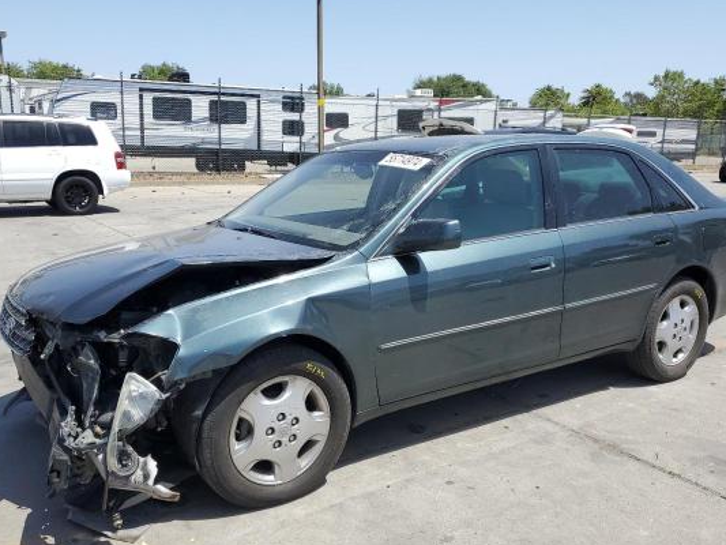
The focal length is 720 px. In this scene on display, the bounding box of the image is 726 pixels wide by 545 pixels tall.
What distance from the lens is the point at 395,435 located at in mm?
4059

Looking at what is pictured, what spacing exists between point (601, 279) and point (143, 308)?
2624 mm

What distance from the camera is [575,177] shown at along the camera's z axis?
435 cm

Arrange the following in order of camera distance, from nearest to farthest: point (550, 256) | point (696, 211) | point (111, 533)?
point (111, 533), point (550, 256), point (696, 211)

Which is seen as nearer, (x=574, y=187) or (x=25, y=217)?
(x=574, y=187)

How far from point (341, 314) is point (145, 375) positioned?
90cm

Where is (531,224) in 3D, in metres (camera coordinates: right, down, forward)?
(0.95, -0.27, 4.09)

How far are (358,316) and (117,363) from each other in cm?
108

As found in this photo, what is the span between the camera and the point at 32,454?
3.75 m

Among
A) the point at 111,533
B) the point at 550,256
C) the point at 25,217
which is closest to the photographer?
the point at 111,533

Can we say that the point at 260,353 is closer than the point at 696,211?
Yes

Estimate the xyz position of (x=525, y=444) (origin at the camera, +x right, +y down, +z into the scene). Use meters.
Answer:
(0.88, 0.94, 3.94)

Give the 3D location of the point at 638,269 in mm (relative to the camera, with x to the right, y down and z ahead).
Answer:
(1692, -20, 4473)

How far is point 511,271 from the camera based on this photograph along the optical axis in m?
3.87

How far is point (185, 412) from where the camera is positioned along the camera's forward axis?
117 inches

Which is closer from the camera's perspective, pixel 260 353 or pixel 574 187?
pixel 260 353

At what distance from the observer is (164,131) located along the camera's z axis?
2358 centimetres

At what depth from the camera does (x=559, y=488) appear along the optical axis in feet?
11.4

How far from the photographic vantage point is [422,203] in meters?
3.68

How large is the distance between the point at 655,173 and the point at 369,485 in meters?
2.86

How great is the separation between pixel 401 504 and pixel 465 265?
123cm

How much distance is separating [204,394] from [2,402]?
7.16 ft

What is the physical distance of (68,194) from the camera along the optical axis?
1318 cm
